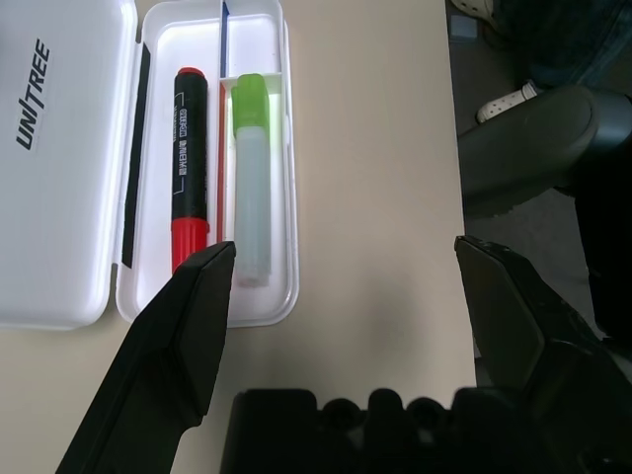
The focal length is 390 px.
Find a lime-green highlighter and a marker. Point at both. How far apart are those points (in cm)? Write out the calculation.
Lime-green highlighter: pixel (251, 106), depth ≈ 20.7 cm
Marker: pixel (190, 224), depth ≈ 19.3 cm
Difference in the image plane ≈ 6.9 cm
Depth difference = 20.7 − 19.3 = 1.4 cm
Total distance = √(difference in the image plane² + depth difference²) = √(6.9² + 1.4²) = 7.0 cm
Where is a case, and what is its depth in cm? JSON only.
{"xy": [86, 177], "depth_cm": 18.7}
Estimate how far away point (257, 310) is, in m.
0.190
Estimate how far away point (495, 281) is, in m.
0.096
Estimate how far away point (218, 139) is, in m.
0.217
